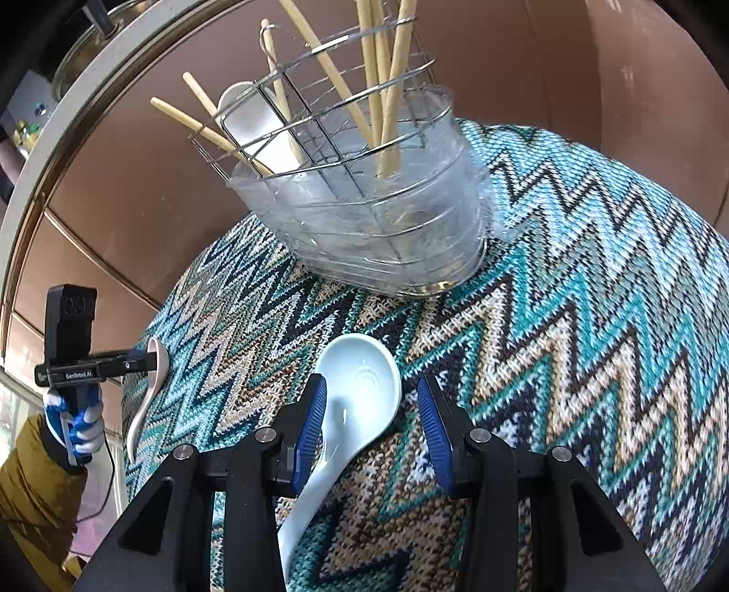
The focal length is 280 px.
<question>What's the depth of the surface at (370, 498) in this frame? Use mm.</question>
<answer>Looks like 110 mm.</answer>
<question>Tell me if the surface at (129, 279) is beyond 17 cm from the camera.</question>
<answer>yep</answer>
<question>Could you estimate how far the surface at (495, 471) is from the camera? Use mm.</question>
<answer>Depth: 61 mm.</answer>
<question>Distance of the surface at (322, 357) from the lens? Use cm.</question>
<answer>Roughly 14.0 cm.</answer>
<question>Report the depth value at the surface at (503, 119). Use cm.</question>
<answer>39.9 cm or so.</answer>
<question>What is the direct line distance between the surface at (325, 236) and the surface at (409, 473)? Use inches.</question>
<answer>My estimate is 4.7 in.</answer>
